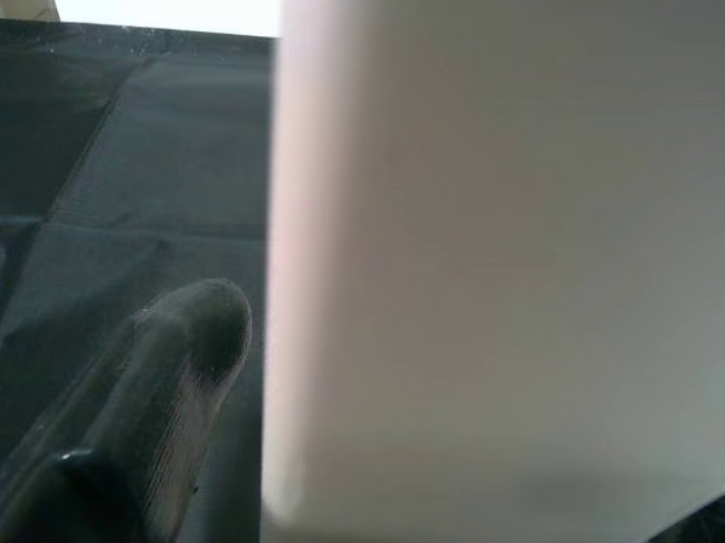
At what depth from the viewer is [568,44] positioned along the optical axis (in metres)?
0.03

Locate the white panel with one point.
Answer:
(499, 279)

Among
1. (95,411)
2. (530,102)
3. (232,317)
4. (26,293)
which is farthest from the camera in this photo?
(26,293)

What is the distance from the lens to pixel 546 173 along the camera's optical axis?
0.123ft

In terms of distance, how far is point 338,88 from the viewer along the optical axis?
1.43 inches

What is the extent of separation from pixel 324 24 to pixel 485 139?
0.01 m

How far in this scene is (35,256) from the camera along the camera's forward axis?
0.768ft

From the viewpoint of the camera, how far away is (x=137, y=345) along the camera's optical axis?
0.06m

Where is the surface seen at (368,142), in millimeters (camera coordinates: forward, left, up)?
(38, -1, 10)

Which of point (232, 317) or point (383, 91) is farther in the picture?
point (232, 317)

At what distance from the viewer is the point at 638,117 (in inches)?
1.33

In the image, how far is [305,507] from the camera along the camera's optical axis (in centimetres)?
7.0

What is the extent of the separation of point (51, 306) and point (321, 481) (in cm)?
19.9

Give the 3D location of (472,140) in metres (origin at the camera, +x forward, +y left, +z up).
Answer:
(0.037, -0.008, 0.010)

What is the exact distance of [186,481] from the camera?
0.227 ft

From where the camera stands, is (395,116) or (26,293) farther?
(26,293)
